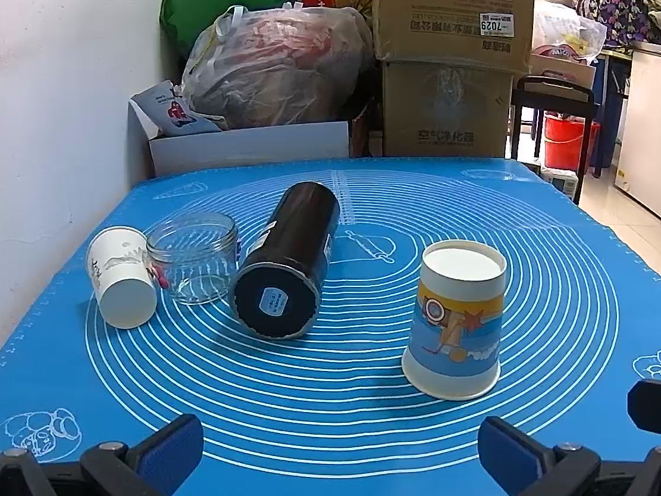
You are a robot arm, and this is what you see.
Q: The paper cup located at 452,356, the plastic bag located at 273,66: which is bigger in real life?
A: The plastic bag.
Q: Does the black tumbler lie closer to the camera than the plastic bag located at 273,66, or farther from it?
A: Closer.
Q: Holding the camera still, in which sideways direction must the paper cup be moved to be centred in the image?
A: Left.
